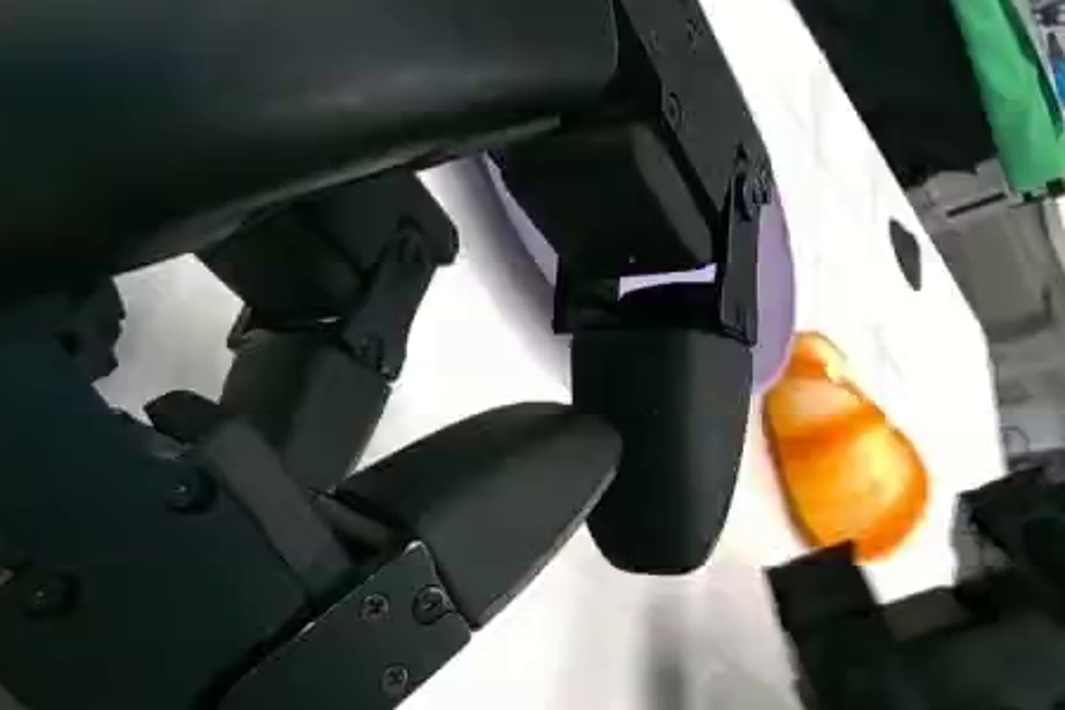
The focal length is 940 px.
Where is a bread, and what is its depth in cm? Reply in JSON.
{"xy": [843, 455], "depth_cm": 38.4}
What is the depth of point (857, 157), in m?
0.651
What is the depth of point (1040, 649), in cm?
22.7
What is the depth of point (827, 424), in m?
0.388
